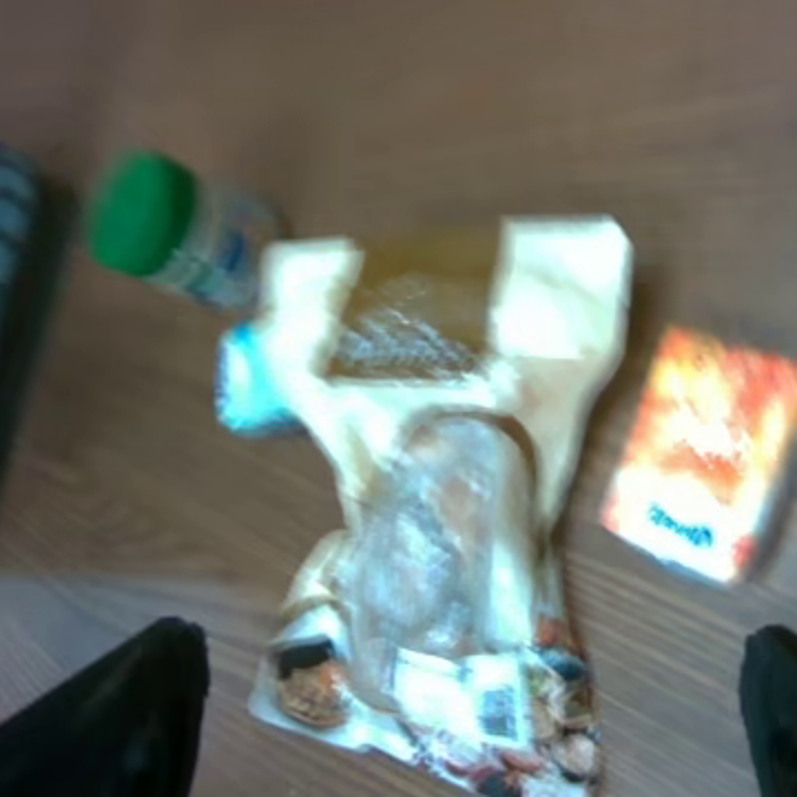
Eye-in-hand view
**Question:** If the photo were read like a map with north at the top, which of the jar or the orange packet at (729, 408) would be further south?
**Answer:** the orange packet

**Question:** From the camera's view, to catch the orange packet at (729, 408) before it topples sideways into the jar, put the support on its right or left side?
**Answer:** left

**Question:** If the jar were moved halfway toward the orange packet at (729, 408), would it then be left of the orange packet at (729, 408) in the camera's view?
**Answer:** yes

**Question:** Which has less clearance from the photo's bottom edge, the jar or the orange packet at (729, 408)?
**Answer:** the orange packet

